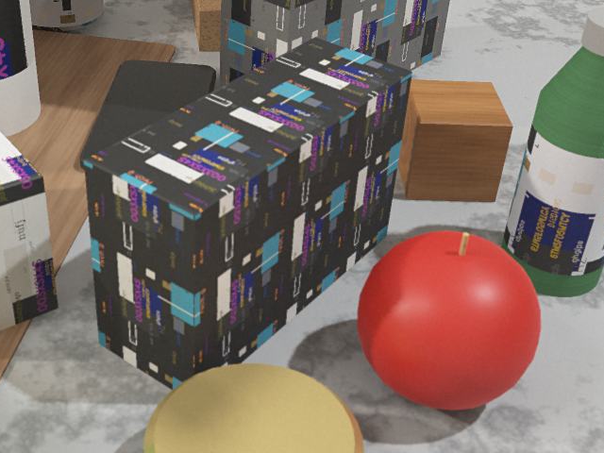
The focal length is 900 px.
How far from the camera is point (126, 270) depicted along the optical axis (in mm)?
385

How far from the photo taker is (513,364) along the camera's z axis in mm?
376

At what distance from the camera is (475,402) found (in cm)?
38.5

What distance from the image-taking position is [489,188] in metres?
0.546

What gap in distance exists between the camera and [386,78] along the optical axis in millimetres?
445

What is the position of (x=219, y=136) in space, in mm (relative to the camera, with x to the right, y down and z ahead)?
(-36, -39, 389)

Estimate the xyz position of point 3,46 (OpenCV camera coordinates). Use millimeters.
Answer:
(-181, -109, 540)

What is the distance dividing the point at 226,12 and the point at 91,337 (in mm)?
244

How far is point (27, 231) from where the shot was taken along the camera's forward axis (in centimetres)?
40.8

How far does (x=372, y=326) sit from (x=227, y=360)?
71 millimetres

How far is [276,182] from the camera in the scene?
38.4cm

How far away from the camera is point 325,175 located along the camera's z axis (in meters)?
0.419

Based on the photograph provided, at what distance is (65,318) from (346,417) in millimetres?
162

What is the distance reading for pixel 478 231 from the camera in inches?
20.75

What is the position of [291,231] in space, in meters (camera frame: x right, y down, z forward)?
(-0.005, 0.002, 0.413)

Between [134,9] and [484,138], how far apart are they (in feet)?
1.183
